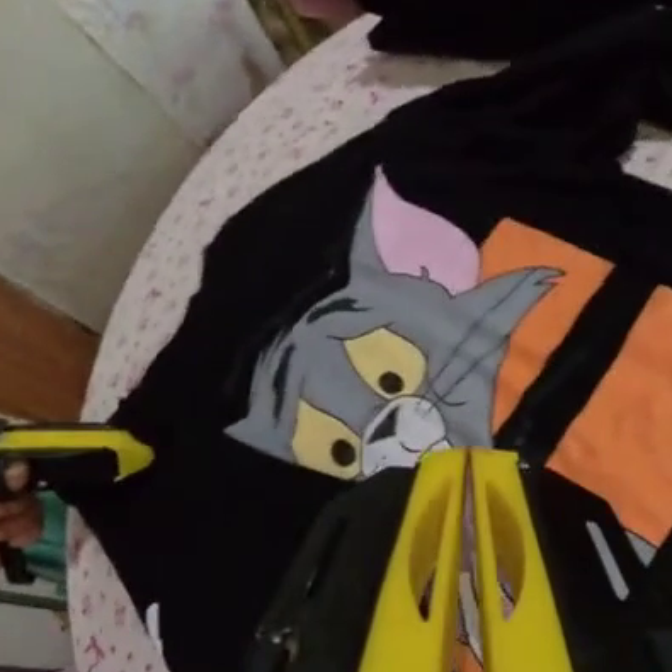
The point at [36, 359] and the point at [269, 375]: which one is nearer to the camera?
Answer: the point at [269, 375]
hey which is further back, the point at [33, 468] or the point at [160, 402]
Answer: the point at [160, 402]
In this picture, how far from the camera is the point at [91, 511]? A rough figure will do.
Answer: about 368 millimeters
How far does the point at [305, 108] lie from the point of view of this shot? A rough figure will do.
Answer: about 554 millimeters
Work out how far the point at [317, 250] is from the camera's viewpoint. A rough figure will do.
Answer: about 376 millimeters
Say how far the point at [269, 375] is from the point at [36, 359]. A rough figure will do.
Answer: about 1587 millimeters
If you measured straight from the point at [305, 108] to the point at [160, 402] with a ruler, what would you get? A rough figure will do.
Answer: about 373 millimeters
